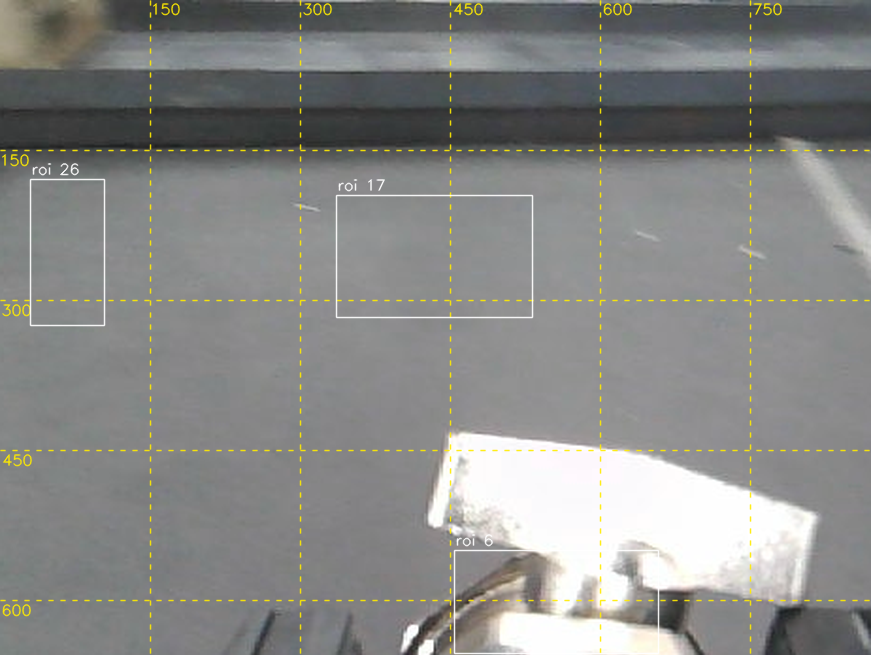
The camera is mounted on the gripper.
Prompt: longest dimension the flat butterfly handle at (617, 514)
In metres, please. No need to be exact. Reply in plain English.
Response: It measures roughly 0.04 m.

